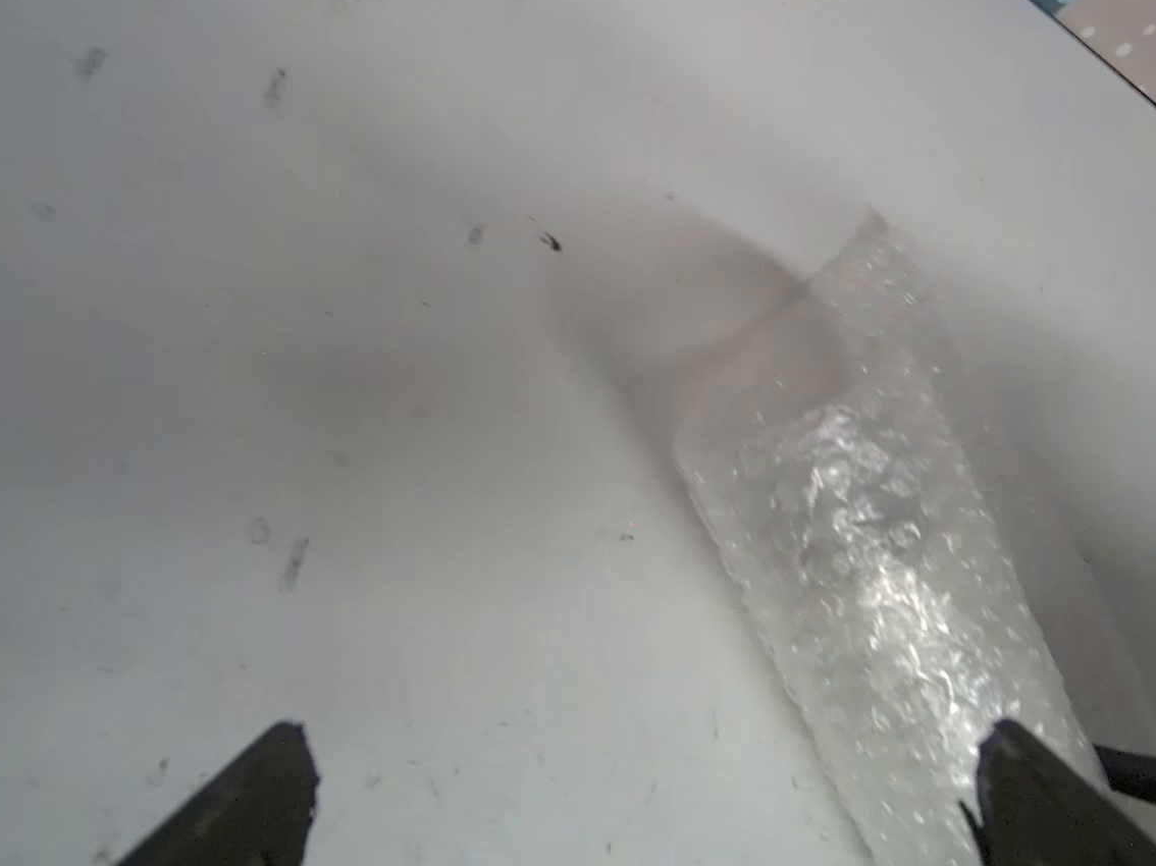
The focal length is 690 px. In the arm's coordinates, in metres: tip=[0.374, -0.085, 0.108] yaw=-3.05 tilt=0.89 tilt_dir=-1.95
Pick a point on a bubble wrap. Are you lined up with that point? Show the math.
Bubble wrap: at (898, 548)
Going straight down, the gripper lands at: (460, 676)
Offset right in the picture: about 0.089 m
Offset up in the picture: about 0.028 m
Picture right, in the arm's axes = (cos(yaw), sin(yaw)) = (cos(-3.05), sin(-3.05)) = (-0.996, -0.091)
Picture up, in the arm's axes = (-sin(yaw), cos(yaw)) = (0.091, -0.996)
Move = offset right * picture right + offset up * picture up = 0.089 * (-0.996, -0.091) + 0.028 * (0.091, -0.996) = (-0.086, -0.036) m
Target = tip + move = (0.374, -0.085) + (-0.086, -0.036) = (0.288, -0.121) m
Distance to move = sqrt((-0.086)^2 + (-0.036)^2) = 0.093 m
Lined up (within 0.02 m)? 0.093 >= 0.02, so no
